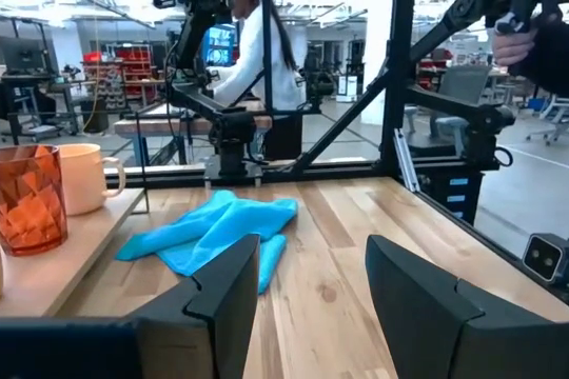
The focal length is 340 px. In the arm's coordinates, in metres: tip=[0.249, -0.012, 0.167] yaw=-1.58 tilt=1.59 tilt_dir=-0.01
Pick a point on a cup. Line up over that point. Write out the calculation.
Cup: pixel (22, 166)
Going straight down, the gripper lands: below the picture
Error right in the picture ≈ -0.295 m
Error up in the picture ≈ 0.255 m
Picture right, in the arm's axes = (cos(yaw), sin(yaw)) = (cos(-1.58), sin(-1.58)) = (-0.009, -1.000)
Picture up, in the arm's axes = (-sin(yaw), cos(yaw)) = (1.000, -0.009)
Move = error right × picture right + error up × picture up = -0.295 × (-0.009, -1.000) + 0.255 × (1.000, -0.009) = (0.258, 0.293) m
Target = tip + move = (0.249, -0.012) + (0.258, 0.293) = (0.507, 0.281) m
Length of the move = √(0.258² + 0.293²) = 0.390 m
Lined up to begin with (within 0.02 m)? 0.390 ≥ 0.02, so no
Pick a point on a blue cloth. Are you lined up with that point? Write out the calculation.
Blue cloth: pixel (188, 241)
Going straight down, the gripper lands: below the picture
Error right in the picture ≈ -0.161 m
Error up in the picture ≈ 0.360 m
Picture right, in the arm's axes = (cos(yaw), sin(yaw)) = (cos(-1.58), sin(-1.58)) = (-0.009, -1.000)
Picture up, in the arm's axes = (-sin(yaw), cos(yaw)) = (1.000, -0.009)
Move = error right × picture right + error up × picture up = -0.161 × (-0.009, -1.000) + 0.360 × (1.000, -0.009) = (0.361, 0.158) m
Target = tip + move = (0.249, -0.012) + (0.361, 0.158) = (0.610, 0.146) m
Length of the move = √(0.361² + 0.158²) = 0.394 m
Lined up (within 0.02 m)? 0.394 ≥ 0.02, so no
